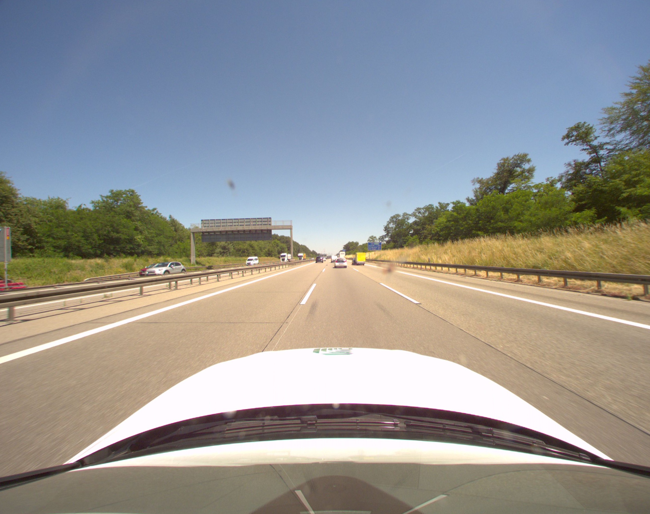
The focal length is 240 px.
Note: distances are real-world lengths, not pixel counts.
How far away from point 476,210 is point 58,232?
62796mm

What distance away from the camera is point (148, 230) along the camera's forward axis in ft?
158

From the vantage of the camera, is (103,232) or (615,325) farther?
(103,232)

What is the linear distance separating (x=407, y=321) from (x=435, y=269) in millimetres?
20349

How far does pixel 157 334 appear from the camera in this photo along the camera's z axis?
15.3 ft

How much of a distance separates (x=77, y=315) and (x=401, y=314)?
8.47m

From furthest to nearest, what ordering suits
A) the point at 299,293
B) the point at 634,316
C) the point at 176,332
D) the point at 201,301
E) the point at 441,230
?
the point at 441,230, the point at 299,293, the point at 201,301, the point at 634,316, the point at 176,332

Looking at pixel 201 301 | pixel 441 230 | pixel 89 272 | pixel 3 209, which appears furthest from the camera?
pixel 441 230

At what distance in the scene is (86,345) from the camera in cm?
419

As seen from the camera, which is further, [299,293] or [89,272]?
[89,272]

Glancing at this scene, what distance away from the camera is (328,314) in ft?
20.7

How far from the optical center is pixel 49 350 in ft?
12.8

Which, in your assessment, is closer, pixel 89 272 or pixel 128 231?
pixel 89 272

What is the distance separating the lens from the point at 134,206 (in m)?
50.1

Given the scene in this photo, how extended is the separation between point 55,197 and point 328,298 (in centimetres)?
6341

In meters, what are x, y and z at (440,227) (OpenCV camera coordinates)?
(21.64, -5.44, 47.57)

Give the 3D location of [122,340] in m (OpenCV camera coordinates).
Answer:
(-3.71, 1.51, 4.37)

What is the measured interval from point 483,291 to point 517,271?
526 centimetres

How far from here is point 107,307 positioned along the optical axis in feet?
24.5

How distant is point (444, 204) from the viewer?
247 ft

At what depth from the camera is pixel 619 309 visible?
21.7 feet

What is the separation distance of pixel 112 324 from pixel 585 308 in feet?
39.8

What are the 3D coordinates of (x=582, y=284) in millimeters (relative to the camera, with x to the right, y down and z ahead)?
(10687, 1227, 10260)
